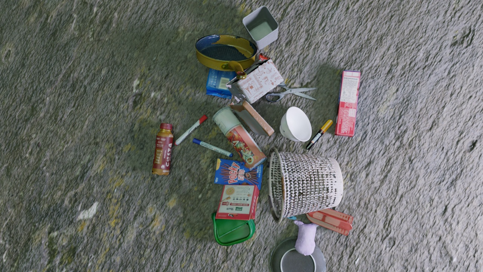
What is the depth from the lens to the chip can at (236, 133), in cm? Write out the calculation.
Edge pixels: (218, 110), (259, 165)
Real size parallel to the image plane: about 22.1 cm
Apparent size = sqrt((259 - 218)^2 + (165 - 110)^2) = 69 px
Focal length: about 350 px
Depth = focal length * real size / apparent size = 350 * 22.1 / 69 = 112.1 cm
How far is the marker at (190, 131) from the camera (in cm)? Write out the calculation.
Edge pixels: (174, 144), (206, 115)
Real size parallel to the image plane: about 14.8 cm
Apparent size = sqrt((206 - 174)^2 + (144 - 115)^2) = 43 px
Depth = focal length * real size / apparent size = 350 * 14.8 / 43 = 120.5 cm
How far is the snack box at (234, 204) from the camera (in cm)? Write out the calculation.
Edge pixels: (219, 202), (257, 202)
Real size parallel to the image plane: about 12.1 cm
Apparent size = 257 - 219 = 38 px
Depth = focal length * real size / apparent size = 350 * 12.1 / 38 = 111.4 cm
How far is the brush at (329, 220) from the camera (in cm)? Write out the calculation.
Edge pixels: (307, 213), (351, 229)
Real size parallel to the image plane: about 14.7 cm
Apparent size = sqrt((351 - 307)^2 + (229 - 213)^2) = 47 px
Depth = focal length * real size / apparent size = 350 * 14.7 / 47 = 109.5 cm
